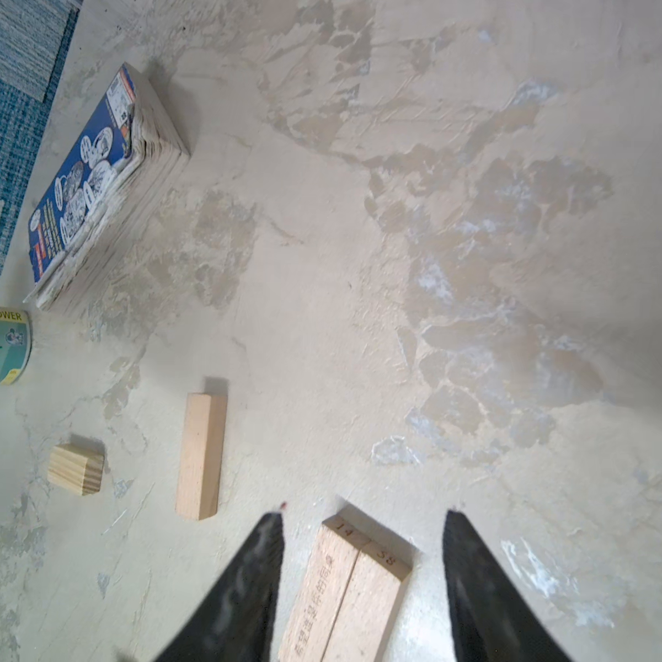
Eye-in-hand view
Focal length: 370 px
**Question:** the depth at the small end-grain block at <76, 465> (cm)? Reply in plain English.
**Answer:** The depth of the small end-grain block at <76, 465> is 31.5 centimeters.

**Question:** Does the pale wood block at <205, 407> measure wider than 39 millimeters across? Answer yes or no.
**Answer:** No.

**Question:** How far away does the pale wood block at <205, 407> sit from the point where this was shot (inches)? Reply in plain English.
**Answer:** In this image, the depth of the pale wood block at <205, 407> is roughly 9.9 inches.

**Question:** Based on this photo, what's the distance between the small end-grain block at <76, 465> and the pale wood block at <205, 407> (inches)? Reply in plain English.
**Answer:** The Euclidean distance from the small end-grain block at <76, 465> to the pale wood block at <205, 407> measures 6.3 inches.

